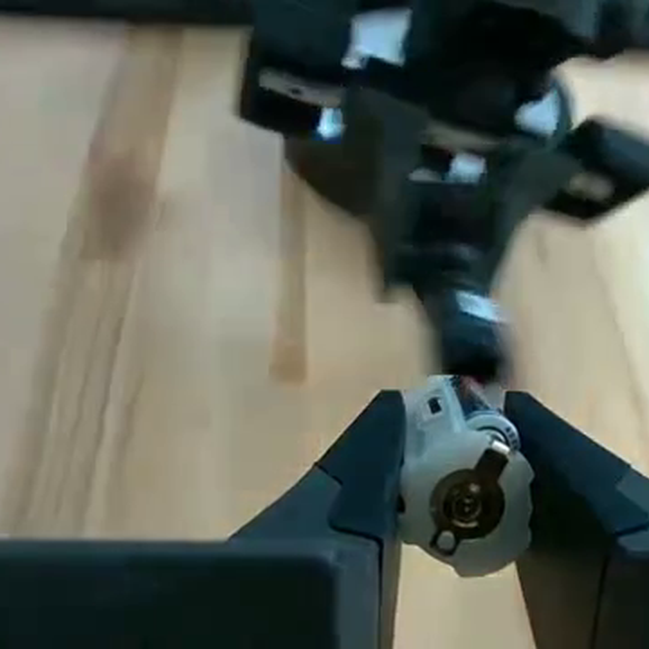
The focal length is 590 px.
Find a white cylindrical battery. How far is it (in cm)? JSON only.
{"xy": [458, 478], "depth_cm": 8.2}
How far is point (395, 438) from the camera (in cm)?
8.4
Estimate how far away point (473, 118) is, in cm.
24.4
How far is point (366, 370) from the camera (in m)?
0.316
